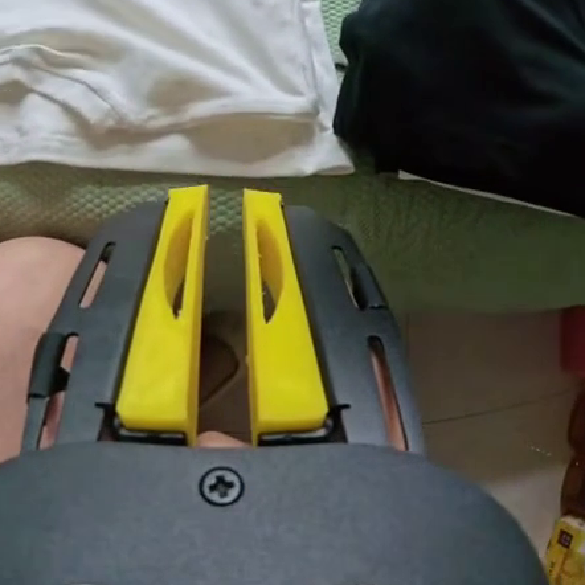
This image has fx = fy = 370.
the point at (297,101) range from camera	25.2 centimetres
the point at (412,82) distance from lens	21.7 centimetres
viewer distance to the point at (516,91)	21.9 centimetres
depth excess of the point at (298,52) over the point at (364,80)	3.5 centimetres
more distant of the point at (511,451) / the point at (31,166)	the point at (511,451)
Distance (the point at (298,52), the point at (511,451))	108.5 centimetres
